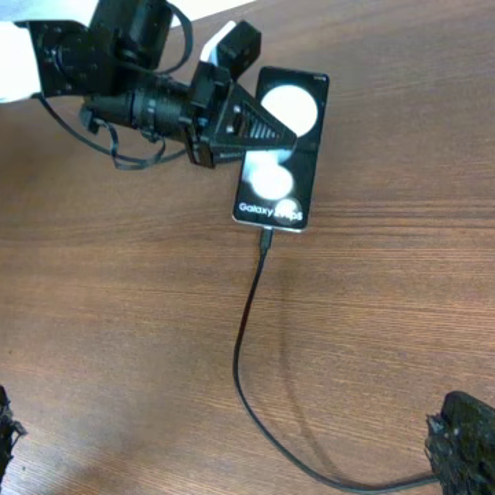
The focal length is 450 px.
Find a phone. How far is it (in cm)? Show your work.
Pixel: (278, 172)
Opposite edges: (269, 226), (293, 71)
Apparent size = sqrt((293 - 269)^2 + (226 - 71)^2) = 157 px
Real size: about 15.3 cm
Depth = focal length * real size / apparent size = 450 * 15.3 / 157 = 43.9 cm
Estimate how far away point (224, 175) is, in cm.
53.0
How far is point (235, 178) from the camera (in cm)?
51.9
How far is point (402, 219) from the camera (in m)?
0.398
